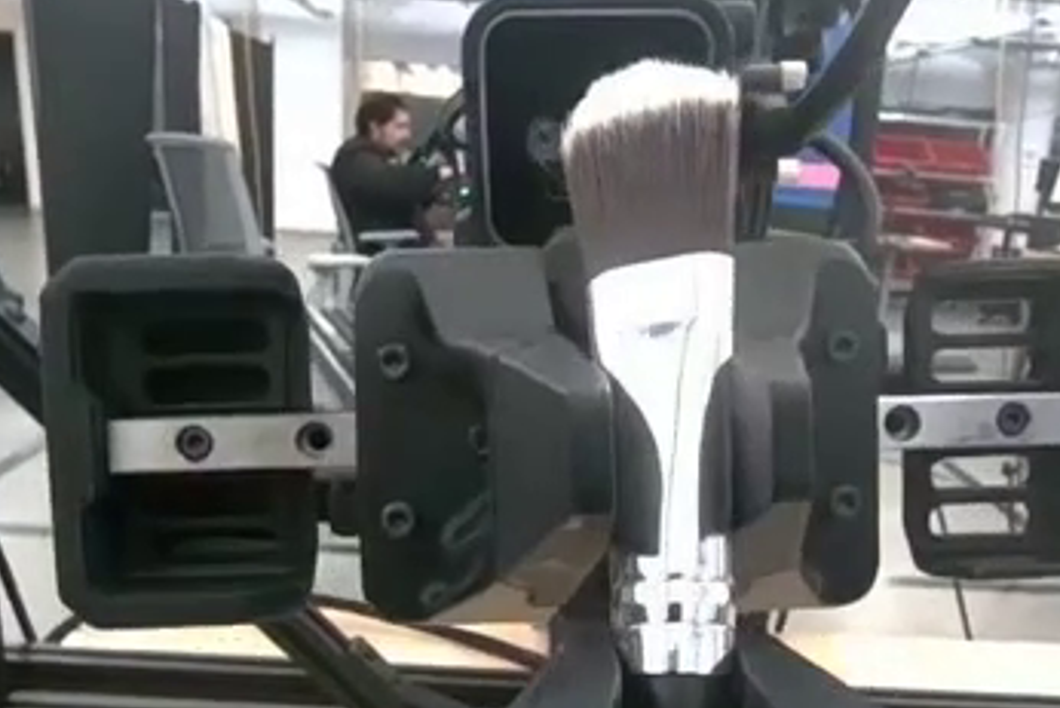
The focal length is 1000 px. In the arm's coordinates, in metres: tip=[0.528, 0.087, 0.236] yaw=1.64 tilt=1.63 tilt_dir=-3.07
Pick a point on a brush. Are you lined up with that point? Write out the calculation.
Brush: at (657, 338)
Where the gripper would land if it went straight down: (676, 664)
Error right in the image ≈ -0.006 m
Error up in the image ≈ 0.009 m
Image right, in the arm's axes = (cos(yaw), sin(yaw)) = (cos(1.64), sin(1.64)) = (-0.069, 0.998)
Image up, in the arm's axes = (-sin(yaw), cos(yaw)) = (-0.998, -0.069)
Move = error right × image right + error up × image up = -0.006 × (-0.069, 0.998) + 0.009 × (-0.998, -0.069) = (-0.009, -0.007) m
New position = tip + move = (0.528, 0.087) + (-0.009, -0.007) = (0.519, 0.080) m
Distance to move = √((-0.009)² + (-0.007)²) = 0.011 m
Lined up (within 0.02 m)? 0.011 < 0.02, so yes
